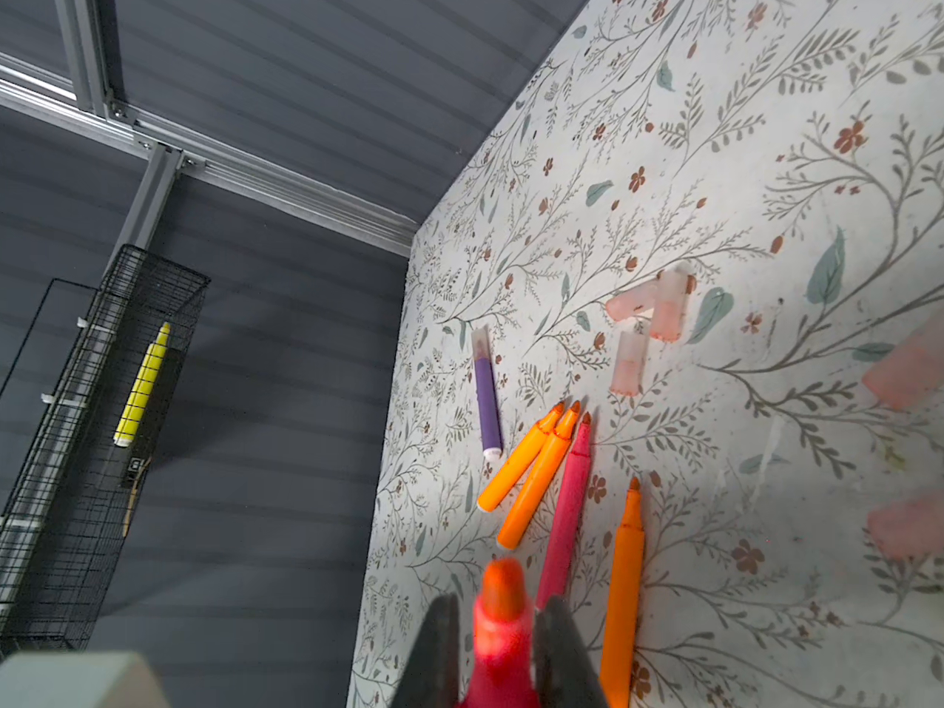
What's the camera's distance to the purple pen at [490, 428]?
Approximately 431 millimeters.

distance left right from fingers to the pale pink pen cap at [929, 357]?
154 millimeters right.

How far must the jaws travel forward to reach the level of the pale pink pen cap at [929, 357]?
Approximately 91 millimeters.

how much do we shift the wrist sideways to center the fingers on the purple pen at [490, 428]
6 millimeters left.

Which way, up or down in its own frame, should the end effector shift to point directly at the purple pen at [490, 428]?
Down.

